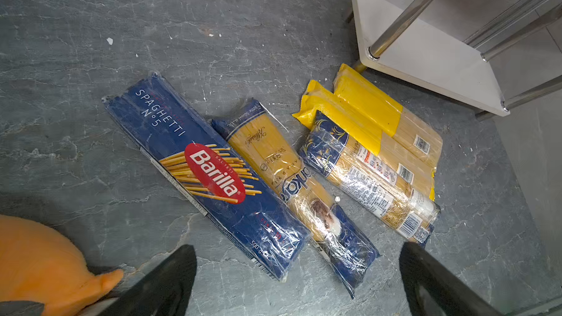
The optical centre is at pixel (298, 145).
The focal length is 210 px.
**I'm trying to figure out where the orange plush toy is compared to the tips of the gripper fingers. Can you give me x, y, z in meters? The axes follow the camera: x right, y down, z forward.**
[-0.189, 0.064, 0.077]

